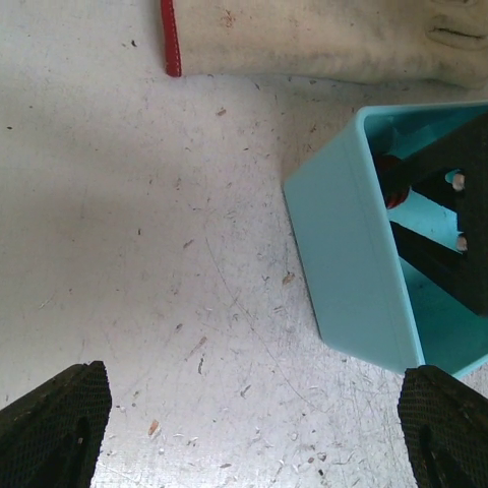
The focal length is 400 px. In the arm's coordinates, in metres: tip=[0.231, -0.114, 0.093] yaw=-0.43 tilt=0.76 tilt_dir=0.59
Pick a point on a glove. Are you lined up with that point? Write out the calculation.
Glove: at (362, 41)
Going straight down, the gripper lands at: (169, 357)
Offset right in the image ≈ 0.094 m
Offset up in the image ≈ 0.169 m
Image right, in the arm's axes = (cos(yaw), sin(yaw)) = (cos(-0.43), sin(-0.43)) = (0.909, -0.417)
Image up, in the arm's axes = (-sin(yaw), cos(yaw)) = (0.417, 0.909)
Move = offset right × image right + offset up × image up = 0.094 × (0.909, -0.417) + 0.169 × (0.417, 0.909) = (0.156, 0.114) m
Goal = tip + move = (0.231, -0.114) + (0.156, 0.114) = (0.387, 0.000) m
Distance to move = √(0.156² + 0.114²) = 0.193 m
Lined up (within 0.02 m)? 0.193 ≥ 0.02, so no
